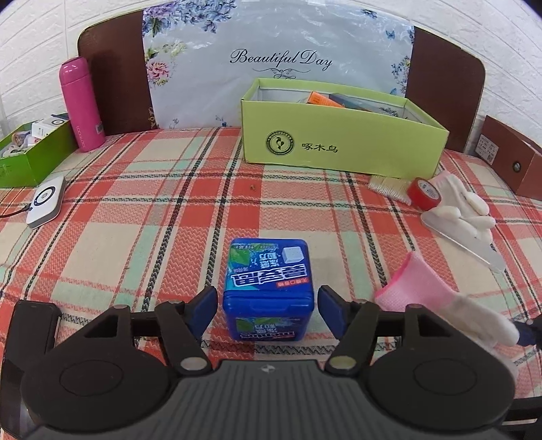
(1) Could the robot's hand less easily wrap fully around the lime-green box located at [285, 130] than around the blue mint box located at [268, 303]? Answer in JSON.
Solution: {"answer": "yes"}
(2) Is the arm less likely to bump nearby things while moving the blue mint box located at [268, 303] than while moving the lime-green box located at [285, 130]? Answer in JSON.
Solution: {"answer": "yes"}
(3) Which vertical edge of the picture, left or right, is furthest from the pink flask? Answer in JSON.
Solution: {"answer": "right"}
